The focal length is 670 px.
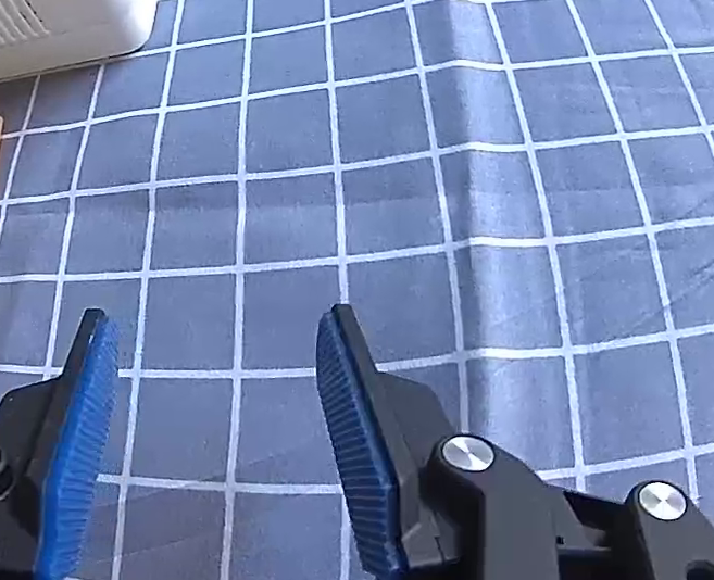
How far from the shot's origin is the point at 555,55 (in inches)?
7.08

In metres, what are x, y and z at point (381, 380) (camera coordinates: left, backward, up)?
(-0.004, -0.101, -0.014)

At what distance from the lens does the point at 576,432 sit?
14.1 cm

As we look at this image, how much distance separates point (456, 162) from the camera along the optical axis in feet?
0.56

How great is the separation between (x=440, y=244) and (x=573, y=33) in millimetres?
80

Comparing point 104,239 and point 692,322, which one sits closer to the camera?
point 692,322

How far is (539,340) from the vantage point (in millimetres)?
150

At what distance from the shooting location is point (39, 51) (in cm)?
19.7

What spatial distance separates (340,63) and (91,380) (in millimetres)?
127

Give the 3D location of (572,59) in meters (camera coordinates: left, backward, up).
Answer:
(-0.065, -0.179, 0.063)

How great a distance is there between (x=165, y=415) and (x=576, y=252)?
10.5 cm

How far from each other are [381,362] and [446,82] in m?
0.08

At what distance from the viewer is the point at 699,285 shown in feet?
0.49

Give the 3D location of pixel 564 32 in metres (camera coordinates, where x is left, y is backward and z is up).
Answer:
(-0.065, -0.183, 0.073)

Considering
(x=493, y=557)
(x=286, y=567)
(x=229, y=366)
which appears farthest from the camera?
(x=229, y=366)

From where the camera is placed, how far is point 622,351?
0.15 metres

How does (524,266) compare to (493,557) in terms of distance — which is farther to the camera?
(524,266)

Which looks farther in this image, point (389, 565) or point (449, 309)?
point (449, 309)

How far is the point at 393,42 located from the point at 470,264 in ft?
0.24

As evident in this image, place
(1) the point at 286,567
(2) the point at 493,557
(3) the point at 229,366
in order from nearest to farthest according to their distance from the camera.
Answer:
(2) the point at 493,557
(1) the point at 286,567
(3) the point at 229,366

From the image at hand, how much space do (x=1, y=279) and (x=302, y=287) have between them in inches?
3.57

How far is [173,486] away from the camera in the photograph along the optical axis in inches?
5.81

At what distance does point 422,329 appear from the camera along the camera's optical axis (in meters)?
0.15
